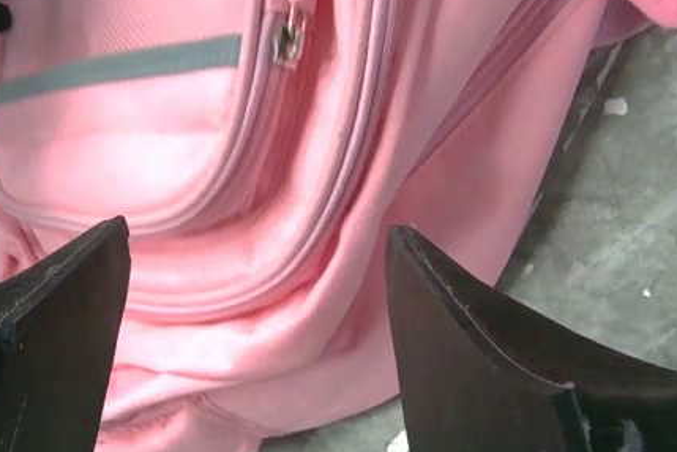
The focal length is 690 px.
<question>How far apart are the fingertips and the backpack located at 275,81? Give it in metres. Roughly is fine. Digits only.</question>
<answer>0.06</answer>
